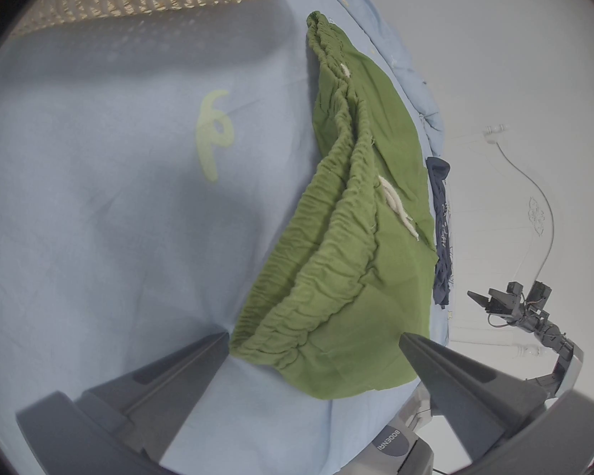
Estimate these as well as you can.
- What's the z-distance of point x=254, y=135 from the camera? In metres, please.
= 0.101
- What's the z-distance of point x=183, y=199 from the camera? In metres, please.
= 0.074
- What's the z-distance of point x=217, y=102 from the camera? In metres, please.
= 0.085
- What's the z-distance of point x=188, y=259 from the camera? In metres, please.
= 0.073
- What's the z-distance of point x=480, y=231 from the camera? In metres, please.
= 0.737
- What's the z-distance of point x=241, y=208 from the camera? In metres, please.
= 0.093
